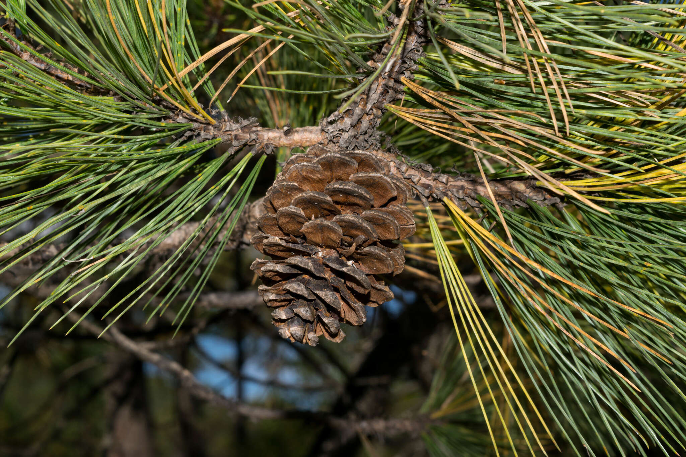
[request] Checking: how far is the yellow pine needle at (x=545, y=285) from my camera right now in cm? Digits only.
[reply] 23.1
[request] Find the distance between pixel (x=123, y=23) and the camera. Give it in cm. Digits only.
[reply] 22.3
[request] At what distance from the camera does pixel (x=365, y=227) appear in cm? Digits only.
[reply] 21.9
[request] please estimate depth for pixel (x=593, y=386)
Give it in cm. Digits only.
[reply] 22.9
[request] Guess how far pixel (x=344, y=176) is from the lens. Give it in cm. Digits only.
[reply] 22.6
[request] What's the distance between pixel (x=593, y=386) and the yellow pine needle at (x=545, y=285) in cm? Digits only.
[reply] 4.9
